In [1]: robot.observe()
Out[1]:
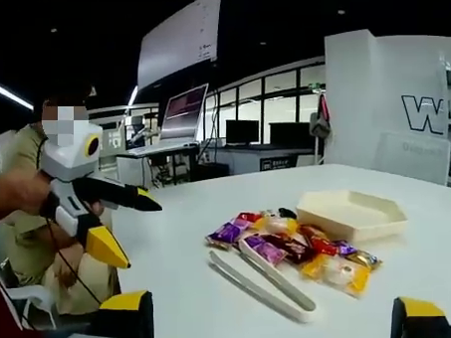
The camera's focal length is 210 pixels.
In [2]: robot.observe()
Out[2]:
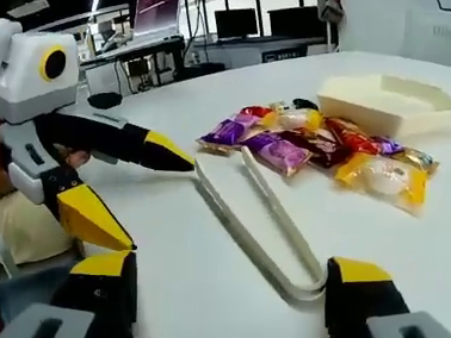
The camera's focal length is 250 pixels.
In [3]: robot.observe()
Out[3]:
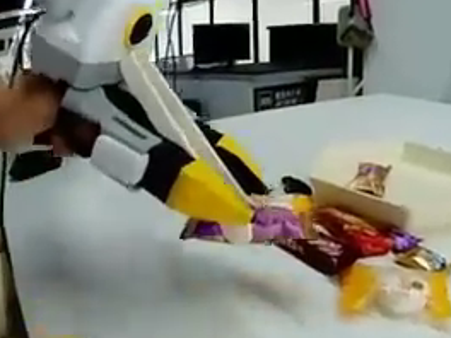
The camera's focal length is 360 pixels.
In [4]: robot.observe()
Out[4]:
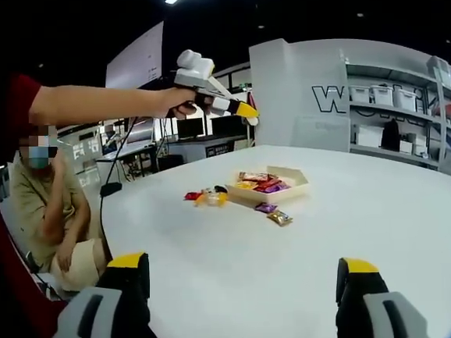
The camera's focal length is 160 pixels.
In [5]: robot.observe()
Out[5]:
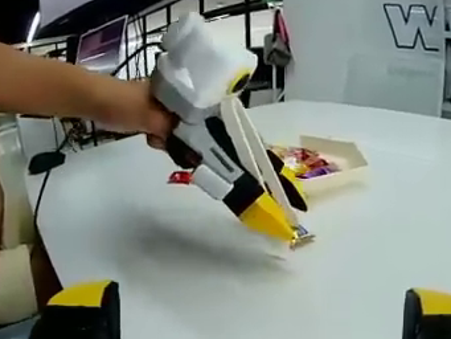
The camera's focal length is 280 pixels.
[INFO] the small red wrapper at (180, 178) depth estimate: 1.5 feet
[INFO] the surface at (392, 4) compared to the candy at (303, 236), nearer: the candy at (303, 236)
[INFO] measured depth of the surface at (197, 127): 0.8 feet
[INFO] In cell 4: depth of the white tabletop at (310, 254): 0.6 feet
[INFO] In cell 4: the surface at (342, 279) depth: 0.2 feet
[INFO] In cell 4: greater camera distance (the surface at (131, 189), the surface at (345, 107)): the surface at (345, 107)
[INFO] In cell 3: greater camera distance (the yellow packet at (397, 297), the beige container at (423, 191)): the beige container
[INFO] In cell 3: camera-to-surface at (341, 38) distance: 8.4 feet
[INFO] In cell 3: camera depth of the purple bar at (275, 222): 0.7 feet
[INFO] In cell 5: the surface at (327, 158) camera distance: 1.6 feet
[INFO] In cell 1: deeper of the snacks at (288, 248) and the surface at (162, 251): the surface at (162, 251)
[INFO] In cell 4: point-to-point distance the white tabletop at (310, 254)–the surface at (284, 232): 0.2 feet
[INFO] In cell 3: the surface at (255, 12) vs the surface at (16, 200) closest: the surface at (16, 200)
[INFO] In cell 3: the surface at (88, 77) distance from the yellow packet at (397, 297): 0.7 feet
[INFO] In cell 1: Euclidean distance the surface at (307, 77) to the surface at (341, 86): 4.1 feet
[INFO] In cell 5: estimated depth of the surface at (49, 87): 0.8 feet
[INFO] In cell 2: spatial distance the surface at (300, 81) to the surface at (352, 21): 7.7 feet
